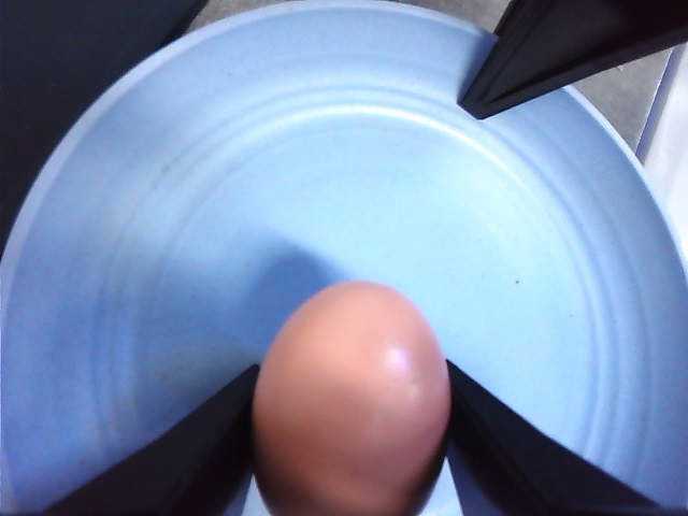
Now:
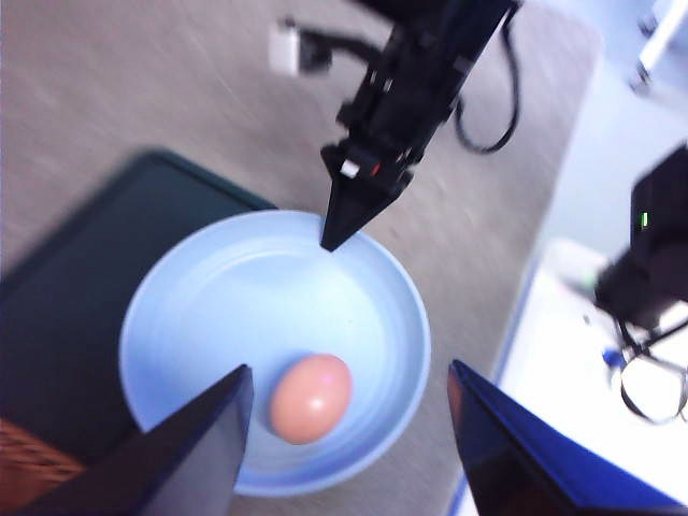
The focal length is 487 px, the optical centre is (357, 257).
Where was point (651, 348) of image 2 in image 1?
out of view
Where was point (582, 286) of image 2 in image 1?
out of view
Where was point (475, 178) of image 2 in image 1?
out of view
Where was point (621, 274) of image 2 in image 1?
out of view
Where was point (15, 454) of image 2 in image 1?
out of view
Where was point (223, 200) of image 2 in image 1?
out of view
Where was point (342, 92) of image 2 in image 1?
out of view
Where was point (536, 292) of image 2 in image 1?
[665, 112]
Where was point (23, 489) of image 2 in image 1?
out of view
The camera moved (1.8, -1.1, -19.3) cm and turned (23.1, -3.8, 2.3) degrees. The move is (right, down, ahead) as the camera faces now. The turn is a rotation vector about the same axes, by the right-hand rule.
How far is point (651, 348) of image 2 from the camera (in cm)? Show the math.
Same point in image 1: out of view, so can't triangulate
Depth ~ 43.4 cm
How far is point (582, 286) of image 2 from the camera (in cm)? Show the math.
Same point in image 1: out of view, so can't triangulate
Depth ~ 47.5 cm
